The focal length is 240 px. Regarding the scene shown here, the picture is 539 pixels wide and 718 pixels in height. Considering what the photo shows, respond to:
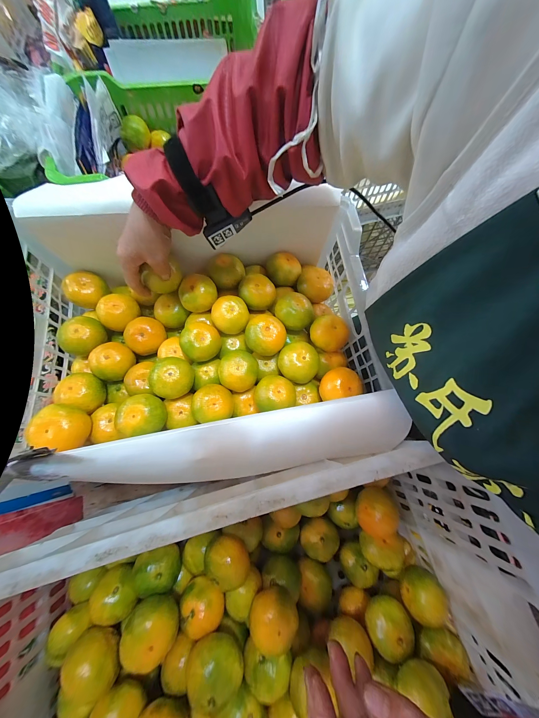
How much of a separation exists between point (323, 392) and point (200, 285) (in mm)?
272

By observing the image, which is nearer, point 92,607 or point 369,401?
point 369,401

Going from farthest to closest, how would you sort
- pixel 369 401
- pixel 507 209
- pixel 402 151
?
pixel 369 401, pixel 402 151, pixel 507 209

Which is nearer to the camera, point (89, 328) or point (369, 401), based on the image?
point (369, 401)

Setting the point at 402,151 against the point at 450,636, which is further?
the point at 450,636

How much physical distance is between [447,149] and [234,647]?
562 millimetres

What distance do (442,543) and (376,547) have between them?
0.096m

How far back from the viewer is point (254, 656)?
337mm

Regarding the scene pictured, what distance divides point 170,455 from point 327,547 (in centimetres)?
34.0

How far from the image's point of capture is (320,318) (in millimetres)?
392

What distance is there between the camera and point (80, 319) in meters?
0.389

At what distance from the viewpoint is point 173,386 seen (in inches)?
13.65

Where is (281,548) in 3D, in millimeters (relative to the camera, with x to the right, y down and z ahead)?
(21, 320, 398)

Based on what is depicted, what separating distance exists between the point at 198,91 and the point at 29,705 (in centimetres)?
107.8

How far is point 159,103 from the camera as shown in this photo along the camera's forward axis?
0.538 meters

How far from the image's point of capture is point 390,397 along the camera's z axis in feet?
0.892

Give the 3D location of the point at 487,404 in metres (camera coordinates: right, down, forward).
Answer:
(0.149, 0.031, 0.161)

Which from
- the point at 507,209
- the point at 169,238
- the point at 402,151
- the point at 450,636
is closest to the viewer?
the point at 507,209

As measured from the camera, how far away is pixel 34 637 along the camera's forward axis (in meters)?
0.319

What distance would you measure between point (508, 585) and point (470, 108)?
0.417 meters

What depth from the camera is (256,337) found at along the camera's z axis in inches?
14.60

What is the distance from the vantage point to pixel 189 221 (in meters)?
0.304

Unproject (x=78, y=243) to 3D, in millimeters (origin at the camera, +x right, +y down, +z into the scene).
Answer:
(-300, -183, 371)
